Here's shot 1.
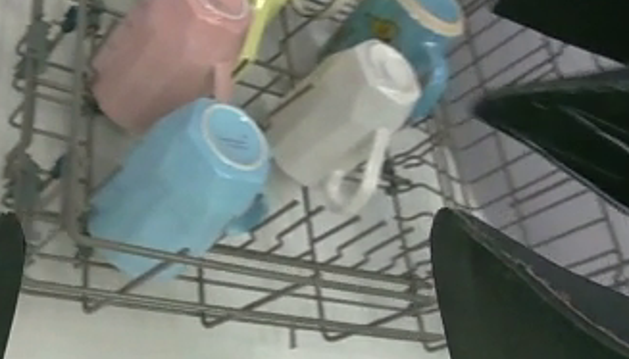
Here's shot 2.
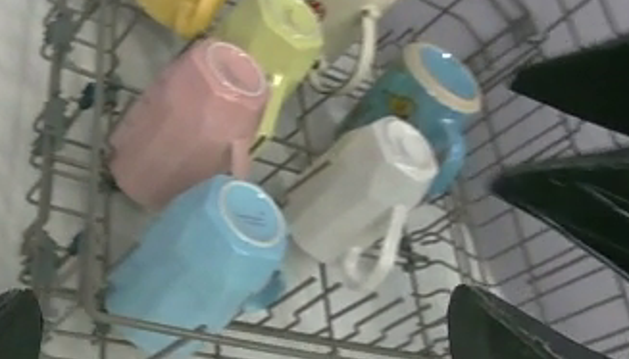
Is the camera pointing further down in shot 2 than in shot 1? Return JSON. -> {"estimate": "no"}
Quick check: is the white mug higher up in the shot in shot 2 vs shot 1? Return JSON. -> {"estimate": "no"}
